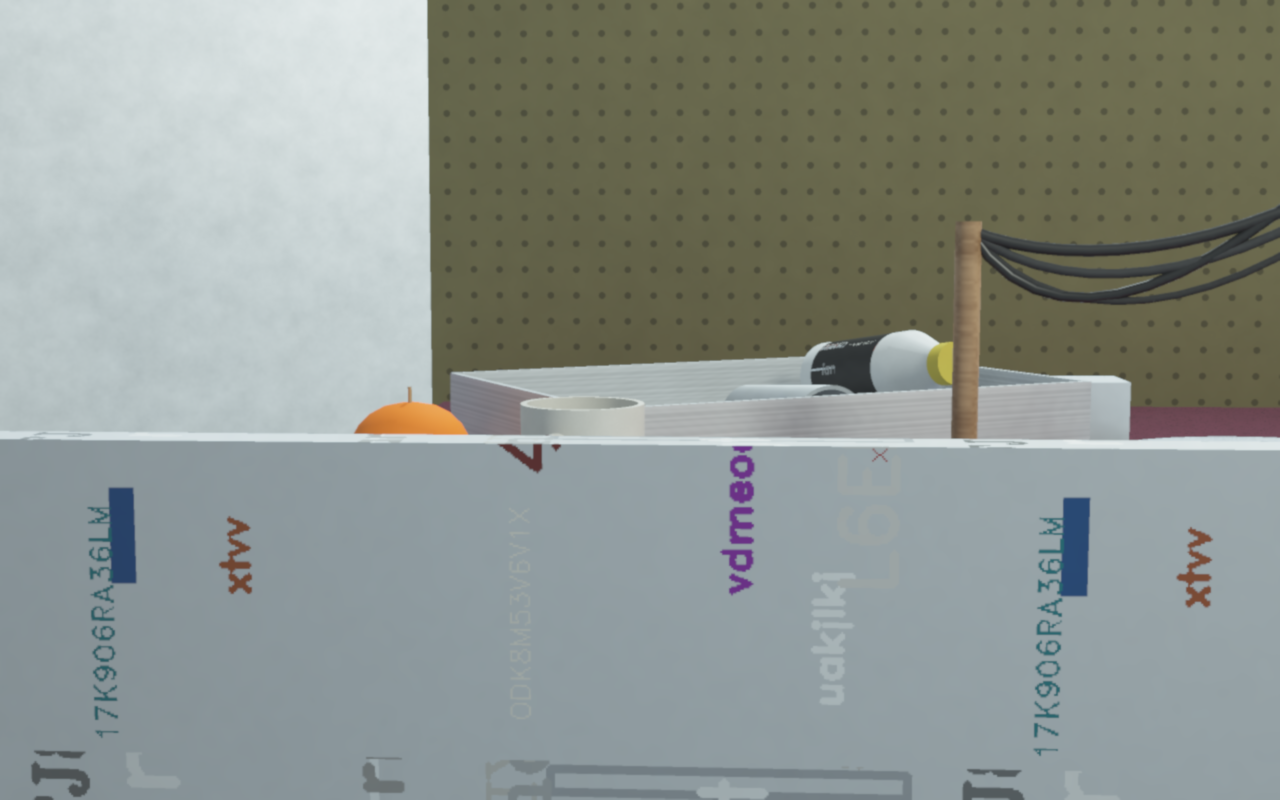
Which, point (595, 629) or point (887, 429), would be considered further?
point (887, 429)

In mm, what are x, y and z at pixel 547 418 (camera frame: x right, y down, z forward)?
(-47, 9, 875)

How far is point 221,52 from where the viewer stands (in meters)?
3.256

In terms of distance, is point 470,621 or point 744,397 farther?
point 744,397

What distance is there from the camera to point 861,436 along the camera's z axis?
111.8cm

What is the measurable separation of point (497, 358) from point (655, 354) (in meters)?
0.161

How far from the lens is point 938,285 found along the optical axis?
1705mm

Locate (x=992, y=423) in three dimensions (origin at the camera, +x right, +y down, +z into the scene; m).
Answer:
(0.240, 0.016, 1.165)

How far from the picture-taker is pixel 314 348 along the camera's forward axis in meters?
3.365

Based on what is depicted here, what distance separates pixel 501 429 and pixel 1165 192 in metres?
0.824

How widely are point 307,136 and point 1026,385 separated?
2381 millimetres

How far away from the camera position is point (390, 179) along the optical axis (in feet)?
11.067

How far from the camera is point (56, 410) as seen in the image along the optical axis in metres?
3.238

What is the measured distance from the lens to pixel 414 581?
0.563 metres

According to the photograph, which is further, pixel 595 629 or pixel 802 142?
pixel 802 142

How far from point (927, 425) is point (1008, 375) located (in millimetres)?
162

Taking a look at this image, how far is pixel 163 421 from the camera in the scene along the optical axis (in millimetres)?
3297
